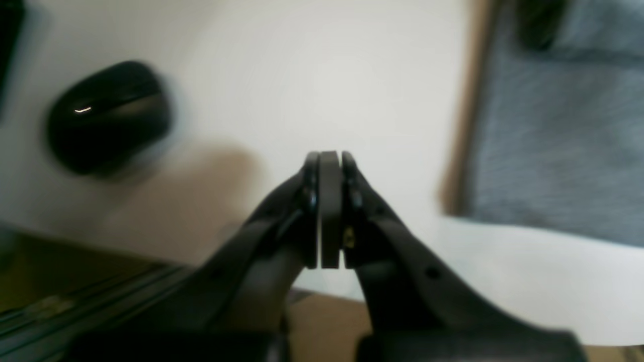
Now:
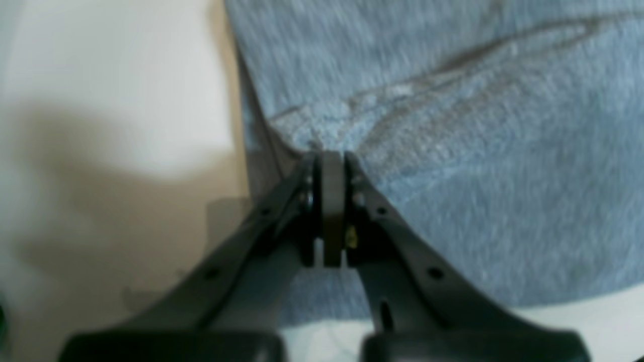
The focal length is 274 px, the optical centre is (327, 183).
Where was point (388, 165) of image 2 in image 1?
out of view
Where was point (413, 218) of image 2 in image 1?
out of view
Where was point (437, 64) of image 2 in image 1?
out of view
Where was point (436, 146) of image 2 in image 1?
out of view
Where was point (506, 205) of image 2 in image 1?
out of view
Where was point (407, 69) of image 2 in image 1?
out of view
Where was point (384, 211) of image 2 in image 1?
on the gripper
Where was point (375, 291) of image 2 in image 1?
on the gripper
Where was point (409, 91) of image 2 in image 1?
out of view
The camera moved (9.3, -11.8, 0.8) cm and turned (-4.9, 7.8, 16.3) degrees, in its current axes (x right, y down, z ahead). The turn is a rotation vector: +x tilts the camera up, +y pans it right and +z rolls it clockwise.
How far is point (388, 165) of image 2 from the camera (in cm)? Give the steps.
Same point in image 1: out of view, so can't triangulate
Estimated depth ≈ 12.9 cm
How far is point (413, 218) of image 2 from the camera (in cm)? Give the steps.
Same point in image 1: out of view, so can't triangulate
Estimated depth ≈ 14.3 cm
